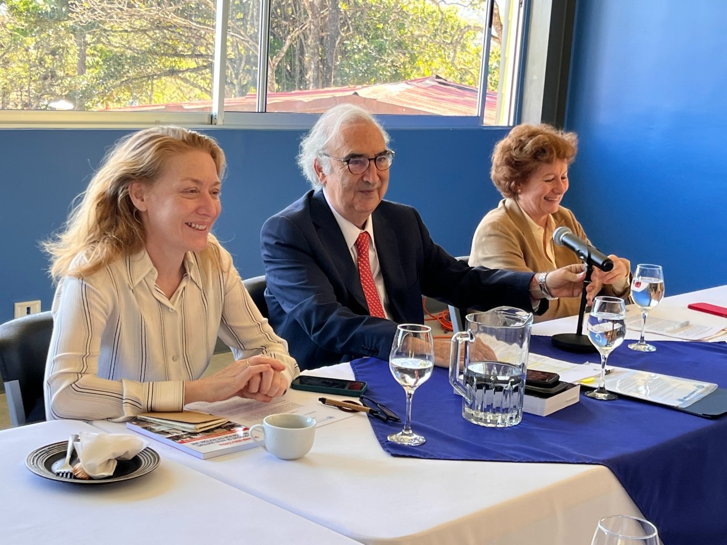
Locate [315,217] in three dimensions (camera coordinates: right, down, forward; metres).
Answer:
(-0.14, -0.16, 2.47)

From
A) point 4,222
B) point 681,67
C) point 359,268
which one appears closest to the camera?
point 359,268

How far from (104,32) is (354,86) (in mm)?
1561

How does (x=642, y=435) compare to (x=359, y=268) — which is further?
(x=359, y=268)

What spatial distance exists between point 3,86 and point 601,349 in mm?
2834

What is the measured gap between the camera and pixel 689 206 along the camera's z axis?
521cm

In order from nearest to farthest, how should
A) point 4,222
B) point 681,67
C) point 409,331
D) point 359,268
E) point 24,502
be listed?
point 24,502 → point 409,331 → point 359,268 → point 4,222 → point 681,67

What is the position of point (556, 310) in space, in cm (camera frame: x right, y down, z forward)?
(66, 13, 289)

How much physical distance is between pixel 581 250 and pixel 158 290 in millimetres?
1188

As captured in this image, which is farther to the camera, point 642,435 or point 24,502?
point 642,435

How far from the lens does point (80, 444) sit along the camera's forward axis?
1274mm

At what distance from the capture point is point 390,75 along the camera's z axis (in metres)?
5.12

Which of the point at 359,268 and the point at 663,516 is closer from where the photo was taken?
the point at 663,516

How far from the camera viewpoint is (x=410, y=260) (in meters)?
2.63

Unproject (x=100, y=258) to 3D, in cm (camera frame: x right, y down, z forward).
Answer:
(-55, -3, 179)

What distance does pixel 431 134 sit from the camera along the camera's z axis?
17.0ft

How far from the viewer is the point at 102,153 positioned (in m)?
3.83

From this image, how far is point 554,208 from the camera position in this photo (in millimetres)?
3064

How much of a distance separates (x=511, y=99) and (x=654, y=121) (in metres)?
1.00

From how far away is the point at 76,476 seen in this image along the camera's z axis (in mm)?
1241

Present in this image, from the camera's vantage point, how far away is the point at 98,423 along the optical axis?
1.57m

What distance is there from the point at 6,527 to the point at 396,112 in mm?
4330

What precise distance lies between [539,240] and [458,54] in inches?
111
